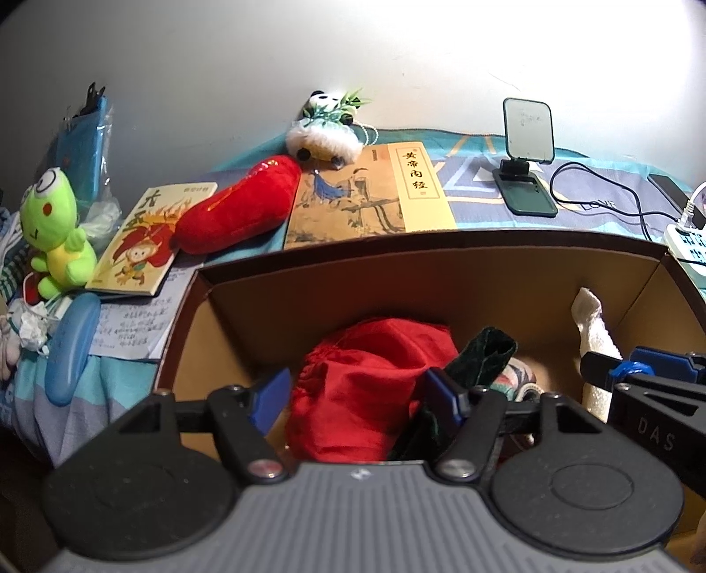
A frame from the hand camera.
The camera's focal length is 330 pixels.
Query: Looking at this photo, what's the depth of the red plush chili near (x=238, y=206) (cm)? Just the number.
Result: 33.3
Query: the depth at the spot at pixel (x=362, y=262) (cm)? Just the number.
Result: 17.9
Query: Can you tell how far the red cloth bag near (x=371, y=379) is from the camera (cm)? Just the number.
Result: 15.1
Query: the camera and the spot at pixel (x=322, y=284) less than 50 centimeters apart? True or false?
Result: True
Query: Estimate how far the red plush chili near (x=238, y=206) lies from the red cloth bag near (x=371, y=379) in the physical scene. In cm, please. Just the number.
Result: 26.6
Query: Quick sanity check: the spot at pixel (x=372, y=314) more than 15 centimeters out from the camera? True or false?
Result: True
